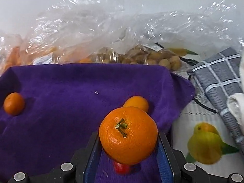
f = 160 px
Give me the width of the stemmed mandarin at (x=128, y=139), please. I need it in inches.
around 1.5 in
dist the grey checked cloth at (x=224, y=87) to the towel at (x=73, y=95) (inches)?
around 9.5 in
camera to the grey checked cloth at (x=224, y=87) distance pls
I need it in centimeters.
around 20.9 cm
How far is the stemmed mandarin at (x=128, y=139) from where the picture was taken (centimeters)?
around 9.6 cm
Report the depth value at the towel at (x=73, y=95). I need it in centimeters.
around 26.0 cm
